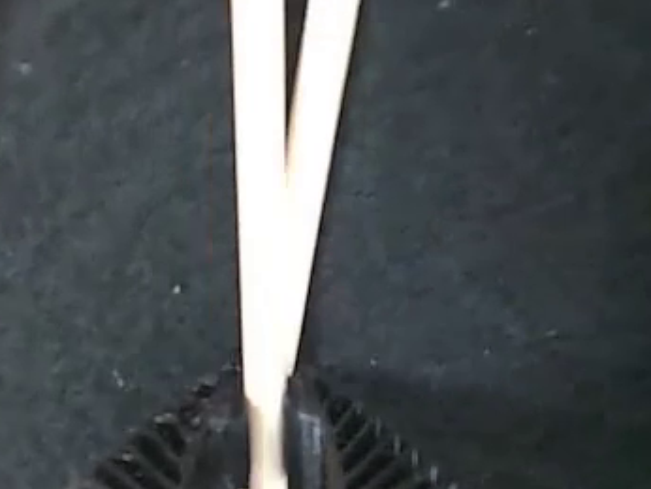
What's the depth to the point at (243, 347) in mm? Tell me briefly. Answer: Approximately 117 mm.
Report the point-to-point distance between the point at (540, 367) and the point at (412, 185). [mm] Tell me briefly. Answer: About 33 mm apart.
Along the viewing direction, how far away is the point at (537, 166) in mm? Tell me briefly. Answer: 109 mm or so.
Compute the depth of the point at (540, 367) in camera coordinates. [mm] Tell me briefly. Answer: 120 mm or so.
Could you estimate how far the point at (580, 286) is from the camera in mm? Tell me briefly. Answer: Looks like 115 mm.
How far does the camera sit from the point at (260, 106) in mm? Tell me briefly. Answer: Estimated at 105 mm.
I'd like the distance from the camera to the point at (412, 185). [mm] Tell me briefly. Answer: Approximately 109 mm.
